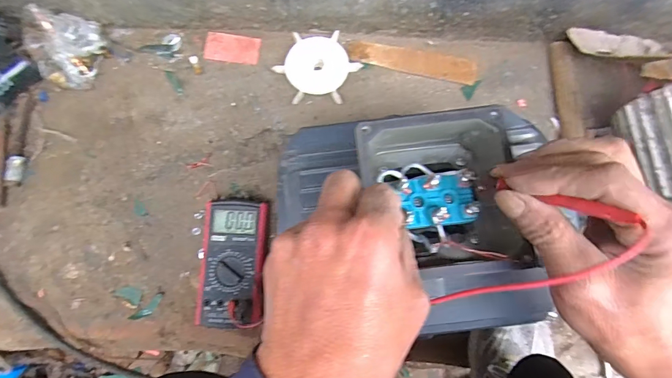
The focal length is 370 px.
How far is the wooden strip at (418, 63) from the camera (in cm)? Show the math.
Edge pixels: (345, 48), (477, 73)
Real span ≈ 22.4 cm
Span in the image = √((477 − 345)² + (73 − 48)²) = 134 px
Distance from the camera = focal length × real span ÷ span in the image = 370 × 22.4 ÷ 134 = 61.9 cm
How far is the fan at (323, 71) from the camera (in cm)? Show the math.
Edge pixels: (272, 67), (362, 66)
Real span ≈ 14.7 cm
Span in the image = √((362 − 272)² + (67 − 66)²) = 90 px
Distance from the camera = focal length × real span ÷ span in the image = 370 × 14.7 ÷ 90 = 60.4 cm
